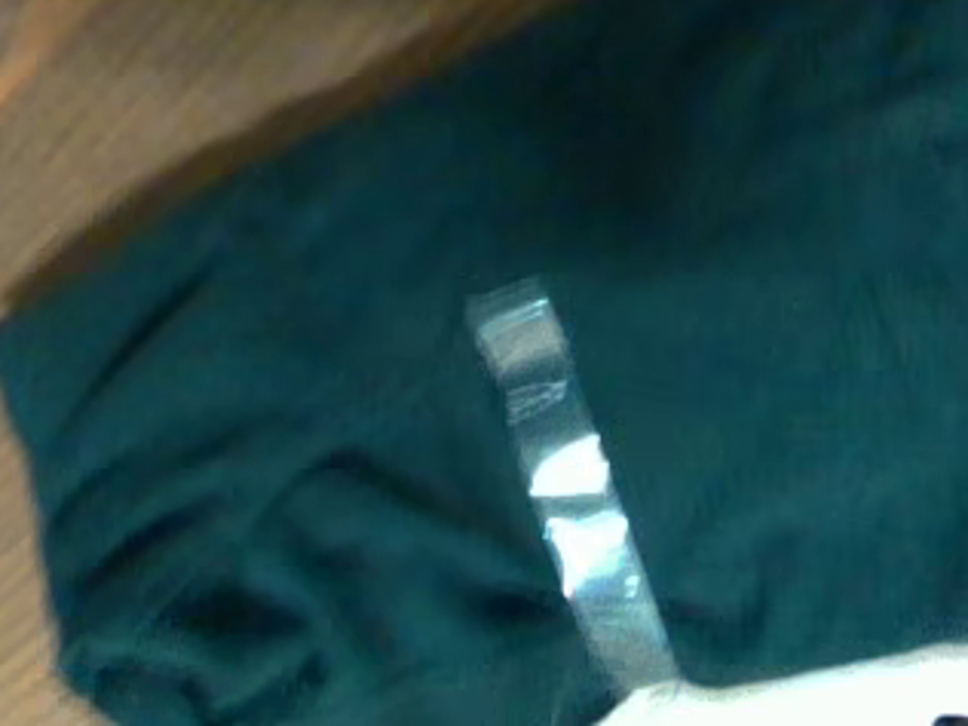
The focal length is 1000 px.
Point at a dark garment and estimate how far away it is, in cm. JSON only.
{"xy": [840, 160], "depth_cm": 14.4}
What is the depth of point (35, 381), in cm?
19.3
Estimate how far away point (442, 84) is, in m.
0.169
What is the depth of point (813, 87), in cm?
14.4
